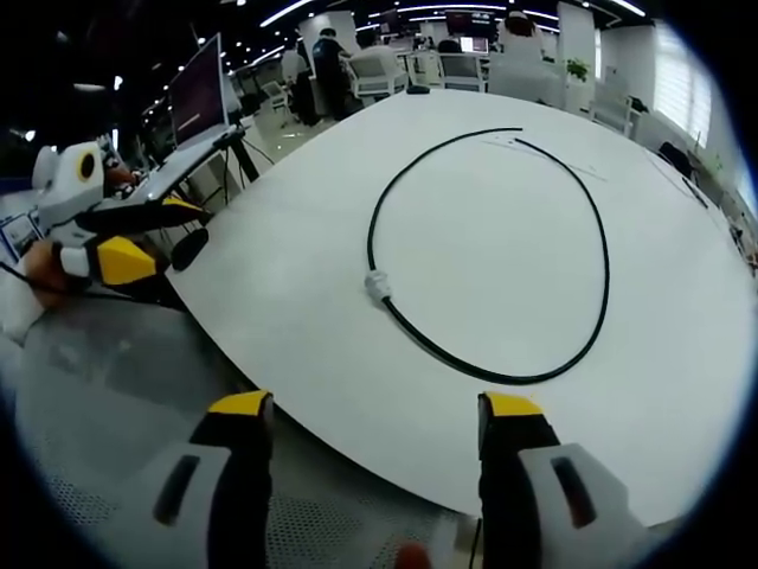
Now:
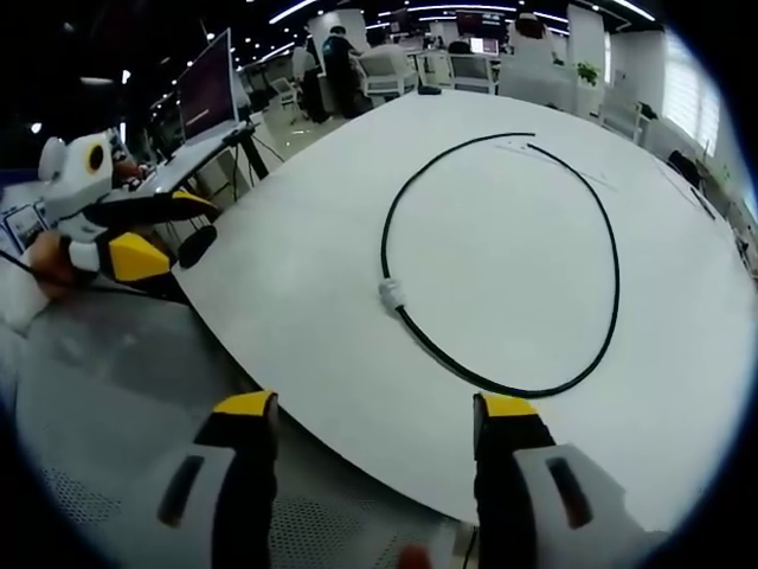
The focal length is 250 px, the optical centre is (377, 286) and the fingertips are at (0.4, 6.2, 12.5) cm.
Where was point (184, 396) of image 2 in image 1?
[179, 398]
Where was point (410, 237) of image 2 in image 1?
[396, 233]
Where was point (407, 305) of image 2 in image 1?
[393, 296]
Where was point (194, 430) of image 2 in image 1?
[190, 431]
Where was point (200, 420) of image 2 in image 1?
[195, 420]
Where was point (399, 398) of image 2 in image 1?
[389, 389]
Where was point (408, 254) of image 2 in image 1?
[394, 249]
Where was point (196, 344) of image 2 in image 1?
[191, 347]
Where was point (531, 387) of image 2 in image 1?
[520, 372]
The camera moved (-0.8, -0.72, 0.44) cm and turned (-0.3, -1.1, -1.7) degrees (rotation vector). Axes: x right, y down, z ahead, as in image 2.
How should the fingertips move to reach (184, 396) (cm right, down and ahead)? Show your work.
In image 1: (179, 398)
Lens distortion: too large to triangulate
Estimated depth ≈ 16.7 cm
Right of the camera ≈ -18.4 cm
Down from the camera ≈ 10.5 cm
From the fingertips = (right, down, depth) − fingertips = (-18.4, 10.5, 16.7) − (0.4, 6.2, 12.5) = (-18.8, 4.3, 4.2) cm
Between the fingers? no
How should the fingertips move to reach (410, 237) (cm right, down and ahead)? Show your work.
In image 1: (396, 233)
Lens distortion: small
With the camera's turn undone = (396, 233) rotated by (0.3, 1.1, 1.7) degrees = (402, 232)
Parallax in x = 402 − 410 = -8 px, too small to triangulate
Estimated depth ≈ 30.3 cm
Right of the camera = (x − centre x) × depth / focal length = (410 − 377) × 30.3 / 250 = 4.0 cm
Down from the camera = (y − centre y) × depth / focal length = (237 − 286) × 30.3 / 250 = -5.9 cm
From the fingertips = (right, down, depth) − fingertips = (4.0, -5.9, 30.3) − (0.4, 6.2, 12.5) = (3.6, -12.1, 17.8) cm
Between the fingers? no
